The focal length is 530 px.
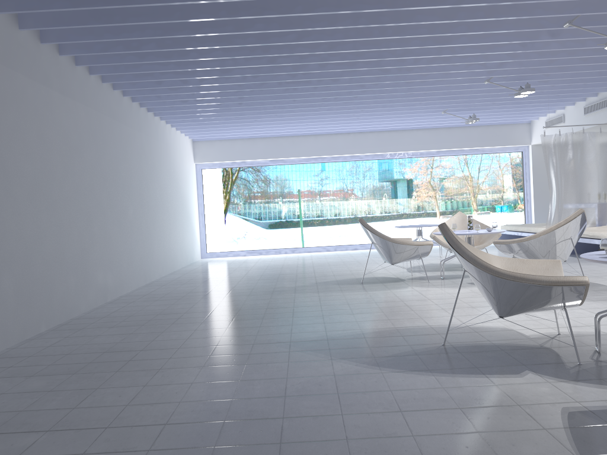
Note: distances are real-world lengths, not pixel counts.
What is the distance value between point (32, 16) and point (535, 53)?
5.11m

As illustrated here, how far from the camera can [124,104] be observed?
668 cm

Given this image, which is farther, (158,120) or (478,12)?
(158,120)

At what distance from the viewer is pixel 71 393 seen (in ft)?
8.91

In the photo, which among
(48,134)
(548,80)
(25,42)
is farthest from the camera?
(548,80)

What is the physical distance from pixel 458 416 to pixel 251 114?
6.93 metres

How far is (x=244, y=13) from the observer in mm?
4211

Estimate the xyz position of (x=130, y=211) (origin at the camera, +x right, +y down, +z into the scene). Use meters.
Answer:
(-2.21, -0.21, 6.69)

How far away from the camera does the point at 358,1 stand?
4208 mm

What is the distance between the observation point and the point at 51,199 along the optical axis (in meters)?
4.60

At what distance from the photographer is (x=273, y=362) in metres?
3.08

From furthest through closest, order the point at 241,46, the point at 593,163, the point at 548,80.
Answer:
the point at 593,163
the point at 548,80
the point at 241,46

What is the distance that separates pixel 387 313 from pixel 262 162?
23.7 ft

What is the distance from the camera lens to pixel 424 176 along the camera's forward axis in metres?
12.7

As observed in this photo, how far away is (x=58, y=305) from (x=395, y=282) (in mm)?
3524

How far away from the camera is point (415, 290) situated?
5397 mm

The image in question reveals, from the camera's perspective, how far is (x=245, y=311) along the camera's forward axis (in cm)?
475

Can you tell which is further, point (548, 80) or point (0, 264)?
point (548, 80)

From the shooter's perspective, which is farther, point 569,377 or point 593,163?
point 593,163

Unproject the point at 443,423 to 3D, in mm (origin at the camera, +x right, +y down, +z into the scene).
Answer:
(555, 778, 2089)

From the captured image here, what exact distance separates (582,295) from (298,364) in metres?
1.55

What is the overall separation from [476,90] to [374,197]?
5225 mm
